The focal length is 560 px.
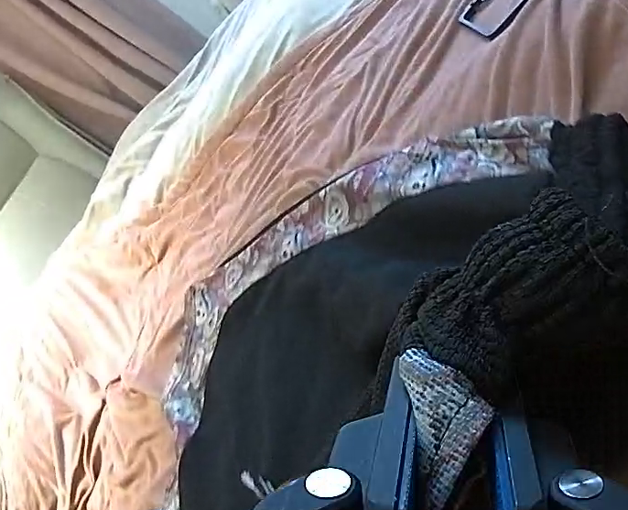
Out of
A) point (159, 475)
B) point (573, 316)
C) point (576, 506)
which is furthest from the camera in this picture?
point (159, 475)

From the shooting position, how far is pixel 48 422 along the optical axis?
816 mm

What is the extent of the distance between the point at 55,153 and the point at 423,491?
68.38 inches

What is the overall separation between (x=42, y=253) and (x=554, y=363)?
154.2 centimetres

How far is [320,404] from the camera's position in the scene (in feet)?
1.118

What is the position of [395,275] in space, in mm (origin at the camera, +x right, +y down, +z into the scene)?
(46, 11, 321)

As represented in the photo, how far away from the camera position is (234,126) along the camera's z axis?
2.774 ft

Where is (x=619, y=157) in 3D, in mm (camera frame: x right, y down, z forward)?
(139, -46, 236)

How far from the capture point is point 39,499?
74.9 cm

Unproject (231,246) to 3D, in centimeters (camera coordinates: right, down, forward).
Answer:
(-9.4, -0.9, 64.6)

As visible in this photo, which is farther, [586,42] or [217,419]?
[217,419]

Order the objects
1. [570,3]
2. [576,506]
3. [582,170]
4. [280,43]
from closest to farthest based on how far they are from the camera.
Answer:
[576,506]
[582,170]
[570,3]
[280,43]

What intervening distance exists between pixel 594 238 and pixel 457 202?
21.2cm

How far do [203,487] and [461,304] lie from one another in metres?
0.359

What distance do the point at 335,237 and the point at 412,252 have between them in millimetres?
99

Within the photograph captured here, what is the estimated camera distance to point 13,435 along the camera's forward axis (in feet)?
2.775

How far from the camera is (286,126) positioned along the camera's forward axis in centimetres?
71.1

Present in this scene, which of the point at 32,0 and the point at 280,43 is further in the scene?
the point at 32,0

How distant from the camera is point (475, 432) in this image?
9.5 centimetres

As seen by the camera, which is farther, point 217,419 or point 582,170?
point 217,419

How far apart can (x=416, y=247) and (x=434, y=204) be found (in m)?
0.028

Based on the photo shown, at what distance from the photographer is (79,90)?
1.470 m

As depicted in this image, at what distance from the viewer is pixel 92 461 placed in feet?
2.340
